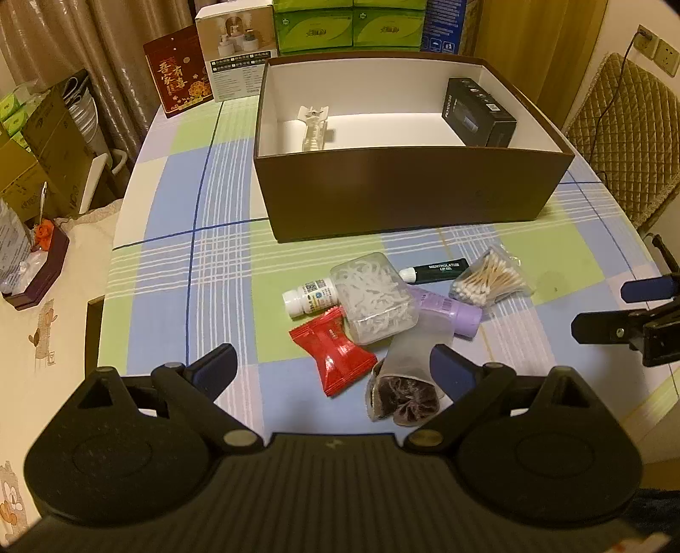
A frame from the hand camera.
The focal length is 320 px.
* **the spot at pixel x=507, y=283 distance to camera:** 29.3 cm
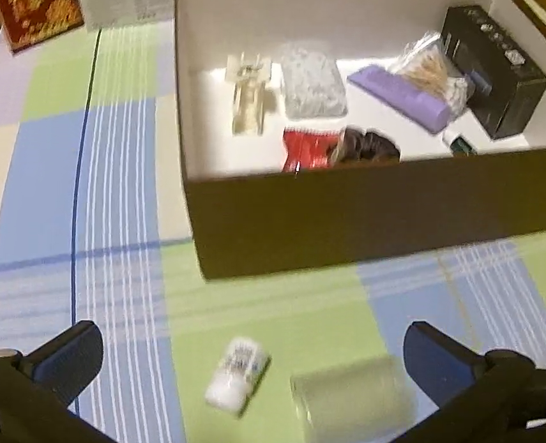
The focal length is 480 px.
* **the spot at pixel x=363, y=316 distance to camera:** 34.0 cm
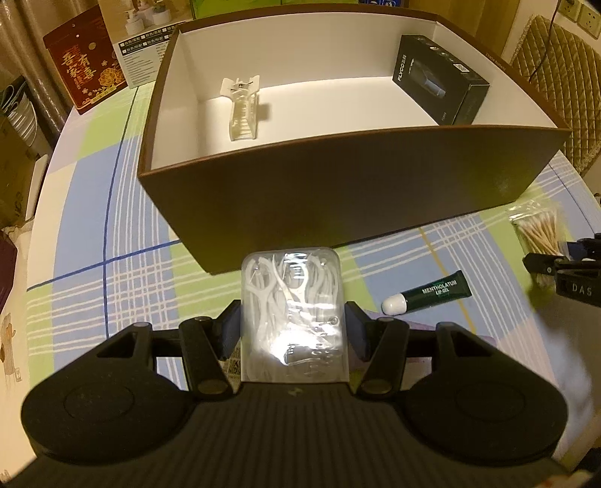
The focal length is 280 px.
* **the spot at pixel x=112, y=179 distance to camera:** 26.5 cm
